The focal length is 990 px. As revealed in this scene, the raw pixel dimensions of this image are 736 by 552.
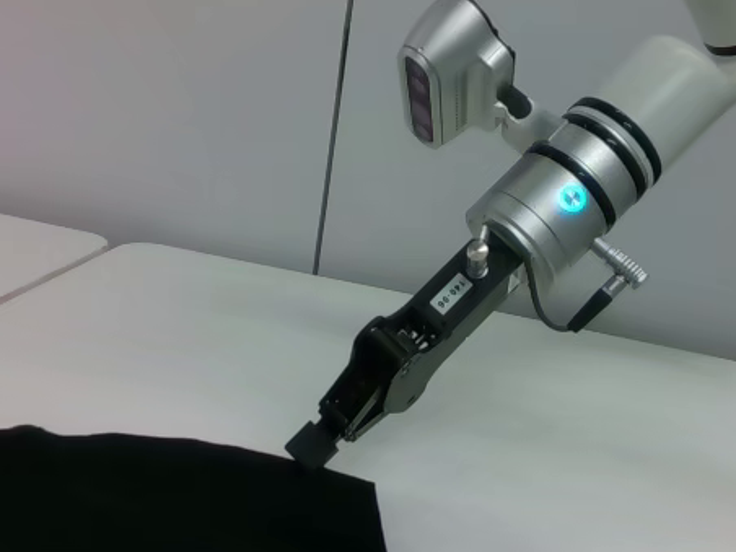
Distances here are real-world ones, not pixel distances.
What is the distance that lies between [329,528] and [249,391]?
0.162m

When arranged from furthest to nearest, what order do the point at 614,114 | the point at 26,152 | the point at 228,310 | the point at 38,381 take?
the point at 26,152 → the point at 228,310 → the point at 38,381 → the point at 614,114

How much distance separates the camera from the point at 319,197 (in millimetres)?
807

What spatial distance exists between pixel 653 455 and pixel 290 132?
15.29 inches

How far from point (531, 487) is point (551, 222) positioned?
0.149m

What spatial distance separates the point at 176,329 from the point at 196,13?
0.270 m

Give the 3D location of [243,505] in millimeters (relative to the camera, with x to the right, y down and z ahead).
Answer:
(-54, 100, 433)

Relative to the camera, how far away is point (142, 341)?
2.048ft

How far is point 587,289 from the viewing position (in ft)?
2.592

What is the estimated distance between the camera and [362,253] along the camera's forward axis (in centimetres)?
81.3

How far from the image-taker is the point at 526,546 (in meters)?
0.450

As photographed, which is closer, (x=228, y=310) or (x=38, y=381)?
(x=38, y=381)

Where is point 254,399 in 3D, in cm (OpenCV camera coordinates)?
(-6.4, 7.0, 56.2)

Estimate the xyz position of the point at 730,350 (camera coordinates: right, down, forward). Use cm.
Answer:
(28.6, 5.9, 78.1)

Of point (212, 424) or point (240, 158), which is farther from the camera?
point (240, 158)

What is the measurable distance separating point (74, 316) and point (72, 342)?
0.147 feet

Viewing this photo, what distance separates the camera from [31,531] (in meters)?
0.400

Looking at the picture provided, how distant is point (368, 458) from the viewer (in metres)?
0.513

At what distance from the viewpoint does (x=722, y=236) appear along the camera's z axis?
757 mm

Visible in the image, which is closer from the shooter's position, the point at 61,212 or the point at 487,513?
the point at 487,513

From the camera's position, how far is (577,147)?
44.7cm

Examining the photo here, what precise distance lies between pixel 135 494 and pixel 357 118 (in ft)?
1.385

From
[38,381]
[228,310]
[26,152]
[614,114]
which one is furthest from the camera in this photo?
[26,152]
